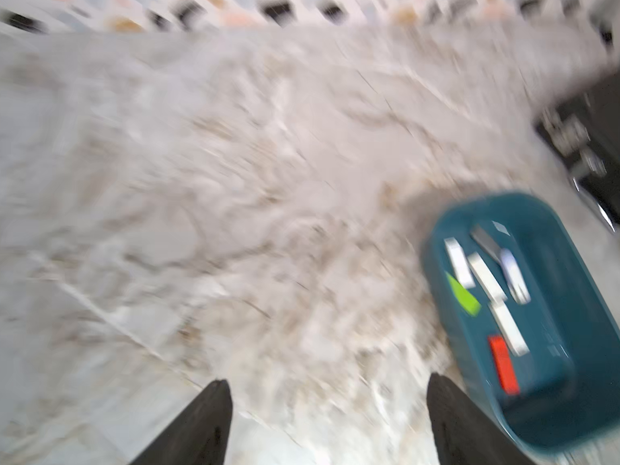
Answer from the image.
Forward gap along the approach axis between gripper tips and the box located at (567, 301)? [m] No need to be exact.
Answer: Around 0.18m to go.
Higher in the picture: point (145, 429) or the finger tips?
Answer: The finger tips are higher in the picture.
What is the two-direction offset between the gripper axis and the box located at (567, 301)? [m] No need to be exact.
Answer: You'd move 0.27m to the right and 0.11m down.
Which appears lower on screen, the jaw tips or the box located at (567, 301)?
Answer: In the picture, the jaw tips appear lower than the box located at (567, 301).
